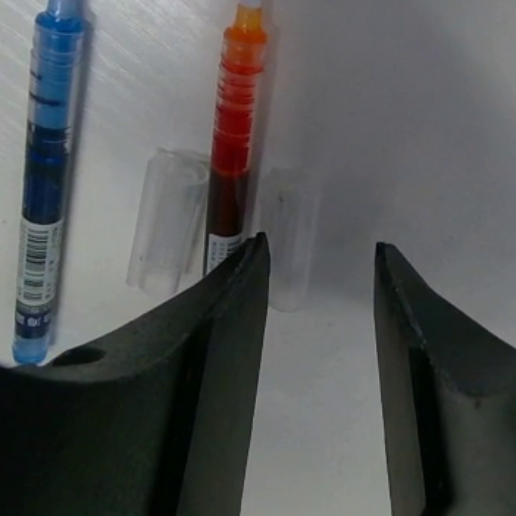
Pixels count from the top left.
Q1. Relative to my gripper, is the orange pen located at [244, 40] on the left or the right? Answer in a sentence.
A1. Compared with the jaws, the orange pen located at [244, 40] is off to the left.

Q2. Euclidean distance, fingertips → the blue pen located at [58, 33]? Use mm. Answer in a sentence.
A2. The blue pen located at [58, 33] sits 79 millimeters from the gripper's fingertips.

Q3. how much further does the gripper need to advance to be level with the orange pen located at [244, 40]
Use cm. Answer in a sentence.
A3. Depth-wise, along the approach, the orange pen located at [244, 40] lies in front of the fingers by 1.8 centimeters.

